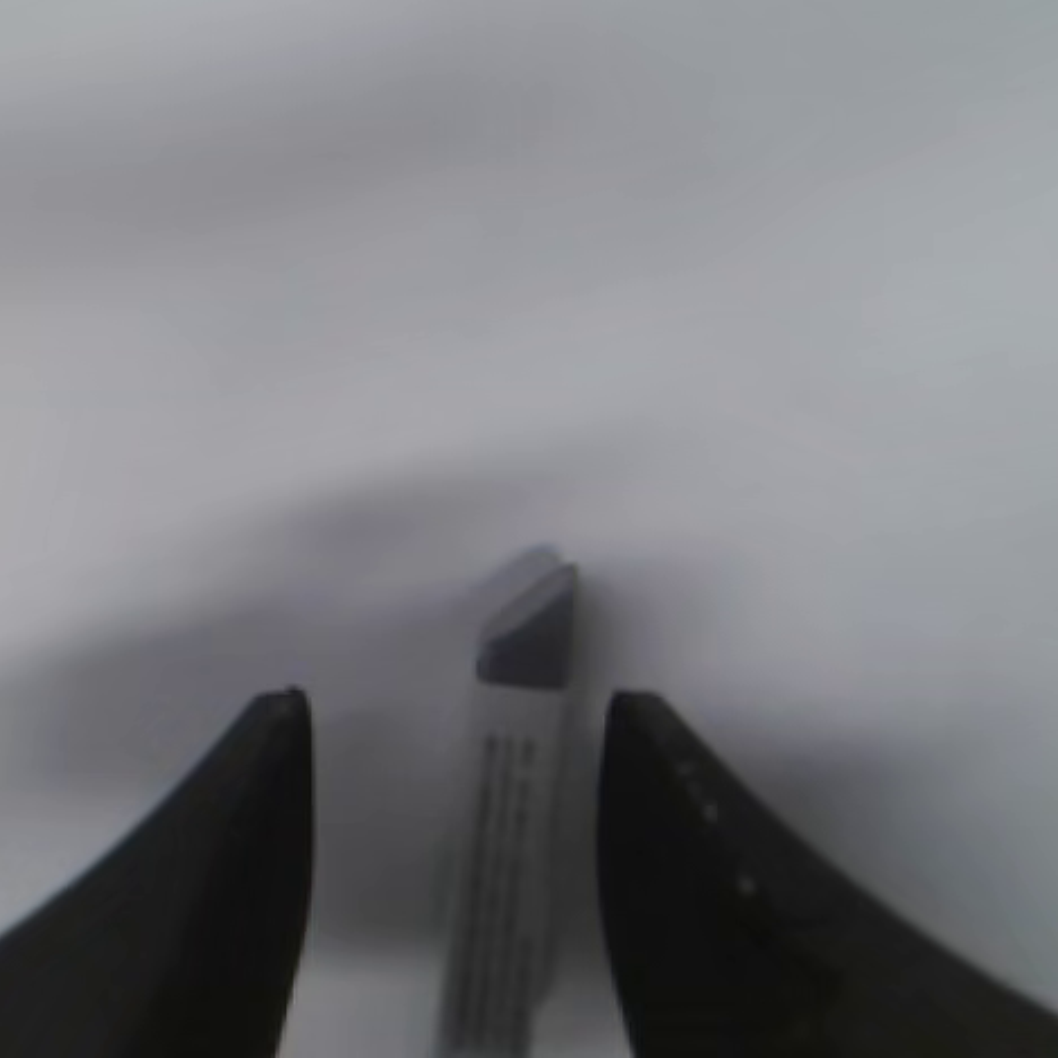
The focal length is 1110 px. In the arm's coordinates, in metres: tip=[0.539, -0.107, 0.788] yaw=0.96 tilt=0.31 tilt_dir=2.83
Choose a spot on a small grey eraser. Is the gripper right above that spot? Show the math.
Small grey eraser: pixel (517, 833)
Spot straight below the gripper: (450, 765)
Error right in the picture: about 0.007 m
Error up in the picture: about -0.006 m
Picture right, in the arm's axes = (cos(yaw), sin(yaw)) = (cos(0.96), sin(0.96)) = (0.574, 0.819)
Picture up, in the arm's axes = (-sin(yaw), cos(yaw)) = (-0.819, 0.574)
Move = error right * picture right + error up * picture up = 0.007 * (0.574, 0.819) + (-0.006) * (-0.819, 0.574) = (0.009, 0.002) m
New position = tip + move = (0.539, -0.107) + (0.009, 0.002) = (0.548, -0.105) m
Length of the move = sqrt(0.009^2 + 0.002^2) = 0.009 m
Lined up (within 0.02 m)? 0.009 < 0.02, so yes
